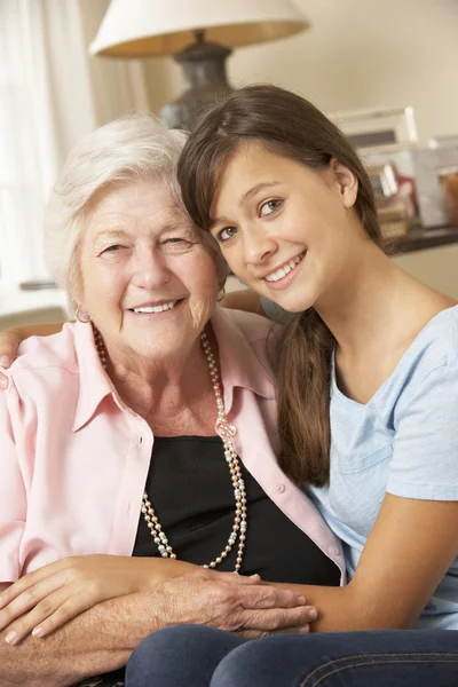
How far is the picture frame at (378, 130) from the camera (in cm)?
304.5
